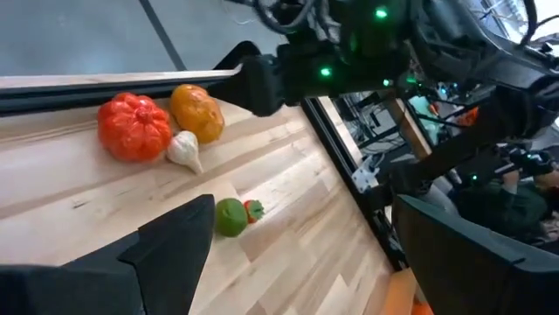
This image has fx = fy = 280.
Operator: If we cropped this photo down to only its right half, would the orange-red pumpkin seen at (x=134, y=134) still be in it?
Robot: No
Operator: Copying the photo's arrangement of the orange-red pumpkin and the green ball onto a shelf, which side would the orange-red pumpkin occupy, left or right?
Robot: Left
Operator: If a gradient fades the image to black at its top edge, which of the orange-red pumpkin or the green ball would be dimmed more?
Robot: The orange-red pumpkin
